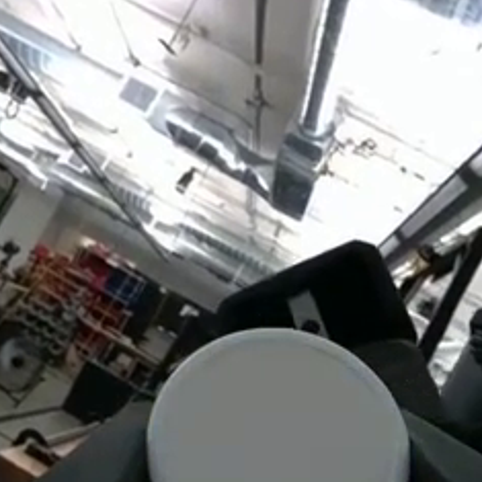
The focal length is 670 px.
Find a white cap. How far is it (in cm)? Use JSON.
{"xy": [277, 431], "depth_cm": 9.1}
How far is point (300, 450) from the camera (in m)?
0.09
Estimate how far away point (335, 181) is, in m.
5.00
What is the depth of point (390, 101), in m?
3.75
